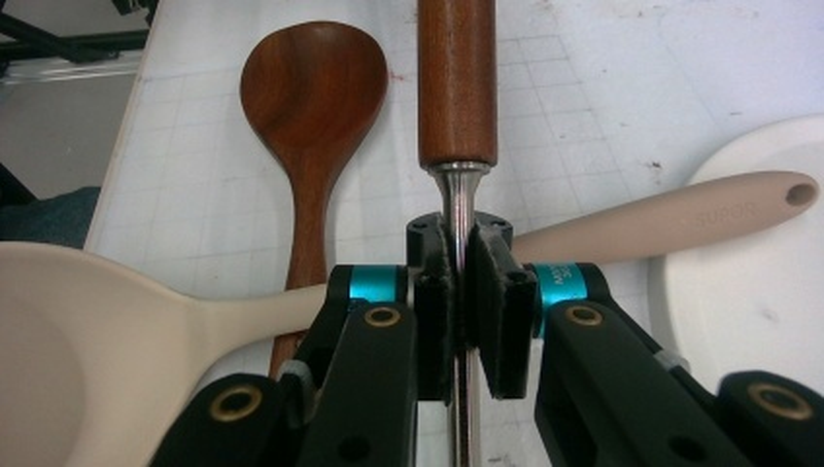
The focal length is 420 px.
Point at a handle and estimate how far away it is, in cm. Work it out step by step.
Pixel: (455, 24)
Opposite edges: (418, 84), (494, 84)
Size in pixels = 494 − 418 = 76 px
Real size ≈ 1.7 cm
Distance = focal length × real size ÷ size in pixels = 420 × 1.7 ÷ 76 = 9.4 cm
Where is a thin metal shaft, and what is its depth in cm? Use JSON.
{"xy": [455, 176], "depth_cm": 9.4}
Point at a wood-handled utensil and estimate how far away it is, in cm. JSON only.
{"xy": [313, 80], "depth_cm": 22.0}
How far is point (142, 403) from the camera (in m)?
0.146
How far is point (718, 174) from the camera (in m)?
0.177
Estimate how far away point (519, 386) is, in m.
0.080
